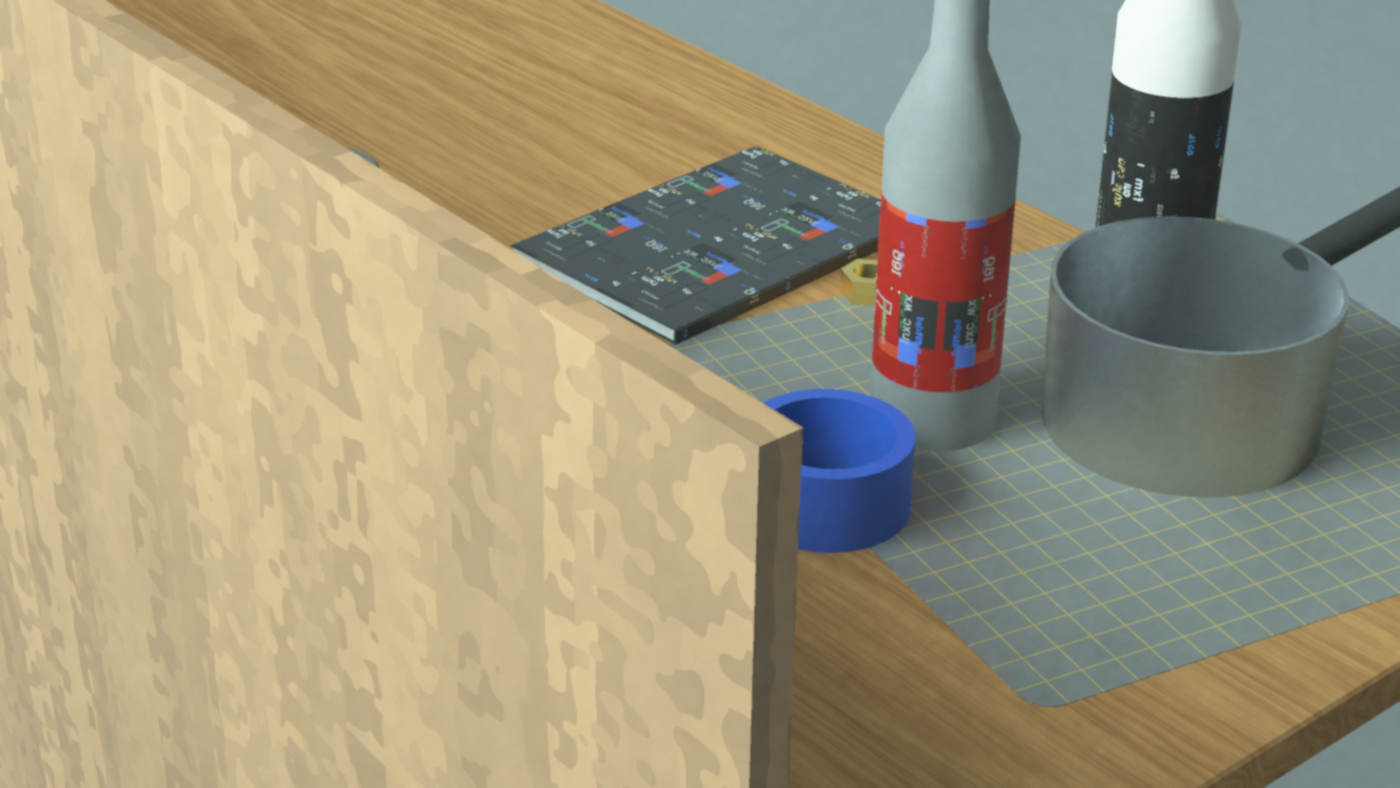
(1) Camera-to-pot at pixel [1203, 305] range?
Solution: Seen from the camera, the pot at pixel [1203, 305] lies at a depth of 148 centimeters.
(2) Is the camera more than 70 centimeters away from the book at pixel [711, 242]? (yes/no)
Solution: Yes
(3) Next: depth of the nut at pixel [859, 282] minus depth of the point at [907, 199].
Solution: Depth-wise, the nut at pixel [859, 282] exceeds the point at [907, 199] by 22 centimeters.
